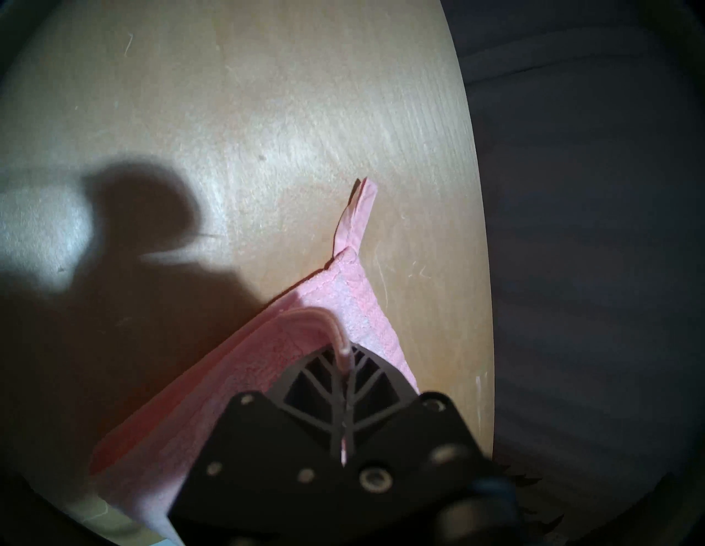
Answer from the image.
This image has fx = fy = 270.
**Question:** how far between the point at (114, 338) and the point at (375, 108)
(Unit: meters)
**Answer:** I get 0.180 m.

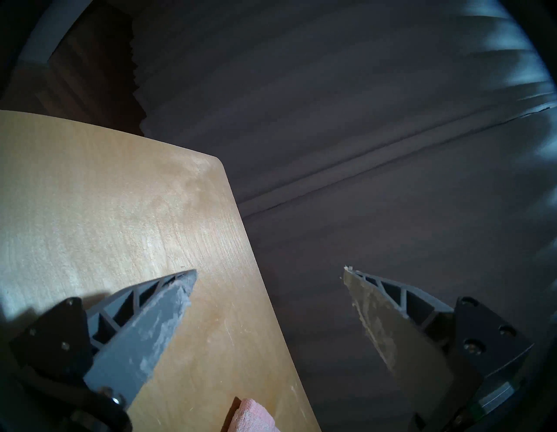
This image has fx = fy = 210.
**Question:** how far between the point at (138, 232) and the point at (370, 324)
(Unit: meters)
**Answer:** I get 0.225 m.

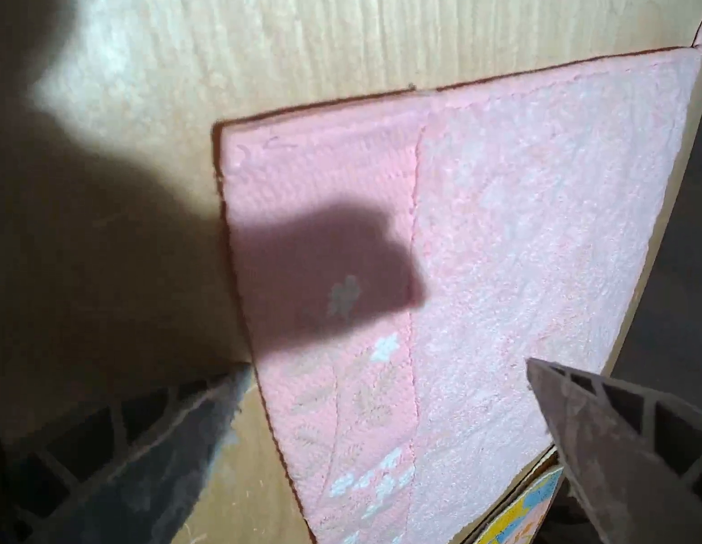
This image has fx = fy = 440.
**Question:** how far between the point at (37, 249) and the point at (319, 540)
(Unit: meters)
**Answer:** I get 0.164 m.

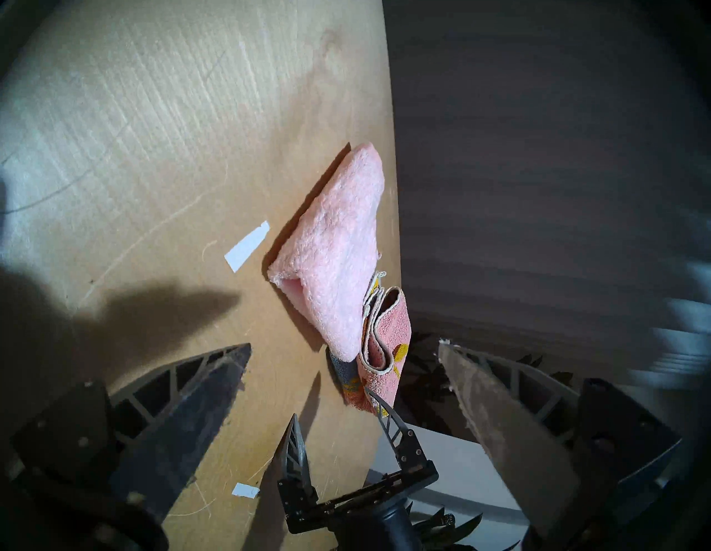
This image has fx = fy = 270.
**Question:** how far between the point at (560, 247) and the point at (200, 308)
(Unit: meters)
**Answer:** I get 1.230 m.

